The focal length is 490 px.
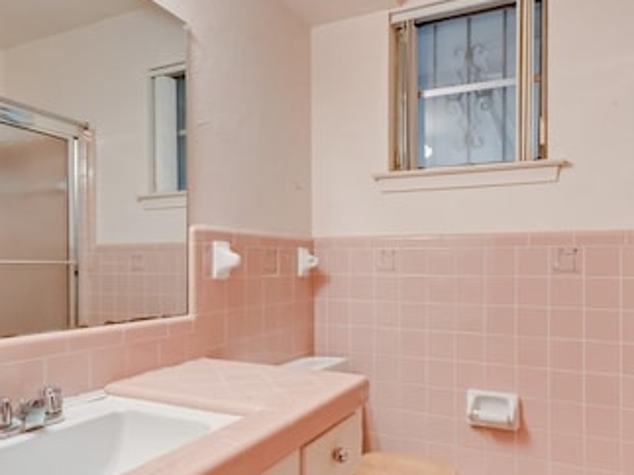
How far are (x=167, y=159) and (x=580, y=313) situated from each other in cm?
145

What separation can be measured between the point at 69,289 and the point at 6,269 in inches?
5.6

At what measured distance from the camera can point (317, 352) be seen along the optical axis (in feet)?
7.01

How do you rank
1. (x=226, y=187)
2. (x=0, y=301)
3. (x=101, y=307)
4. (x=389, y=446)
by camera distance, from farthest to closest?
(x=389, y=446) > (x=226, y=187) > (x=101, y=307) > (x=0, y=301)

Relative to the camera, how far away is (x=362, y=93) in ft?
6.96

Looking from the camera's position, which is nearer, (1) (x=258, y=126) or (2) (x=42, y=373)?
(2) (x=42, y=373)

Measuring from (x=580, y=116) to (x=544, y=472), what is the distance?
127cm

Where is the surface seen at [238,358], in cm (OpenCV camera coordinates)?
(-26, 41, 161)

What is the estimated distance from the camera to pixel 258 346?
1.73 metres

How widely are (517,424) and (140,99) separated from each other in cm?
165

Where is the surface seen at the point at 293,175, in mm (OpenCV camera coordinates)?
(-94, -247, 2042)

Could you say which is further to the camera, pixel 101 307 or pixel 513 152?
pixel 513 152

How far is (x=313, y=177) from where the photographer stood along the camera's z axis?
7.17 ft

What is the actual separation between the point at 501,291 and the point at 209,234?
1.08 m

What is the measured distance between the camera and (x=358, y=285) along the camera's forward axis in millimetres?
2067

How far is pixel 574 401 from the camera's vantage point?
1680 millimetres

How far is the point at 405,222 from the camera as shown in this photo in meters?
2.00

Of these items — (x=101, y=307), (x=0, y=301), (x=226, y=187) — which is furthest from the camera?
(x=226, y=187)

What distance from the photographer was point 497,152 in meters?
1.94

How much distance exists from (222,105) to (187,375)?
890mm

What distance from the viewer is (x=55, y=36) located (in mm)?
1136

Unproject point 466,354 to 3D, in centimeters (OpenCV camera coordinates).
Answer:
(57, 45, 185)

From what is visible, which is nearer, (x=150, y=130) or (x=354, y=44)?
(x=150, y=130)
